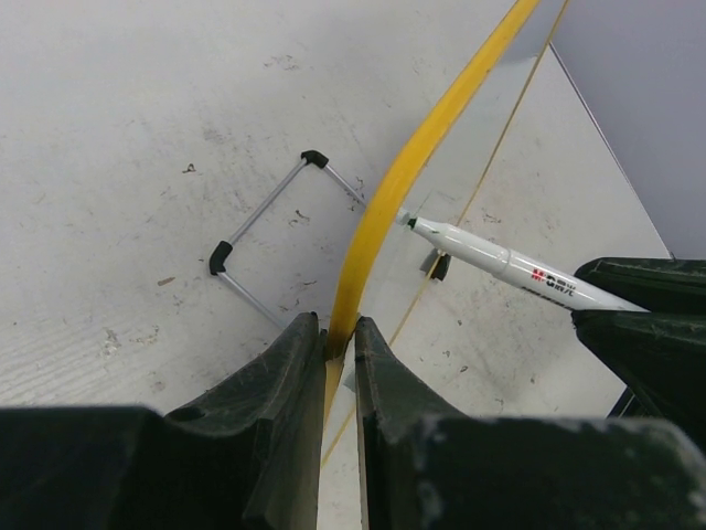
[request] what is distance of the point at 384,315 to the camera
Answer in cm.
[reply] 42.2 cm
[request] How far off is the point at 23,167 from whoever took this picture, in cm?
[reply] 30.6 cm
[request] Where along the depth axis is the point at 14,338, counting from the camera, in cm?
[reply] 27.5 cm
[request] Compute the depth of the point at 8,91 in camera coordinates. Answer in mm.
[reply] 317 mm
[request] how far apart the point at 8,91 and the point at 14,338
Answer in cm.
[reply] 16.7 cm
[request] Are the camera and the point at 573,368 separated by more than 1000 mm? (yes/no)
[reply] no
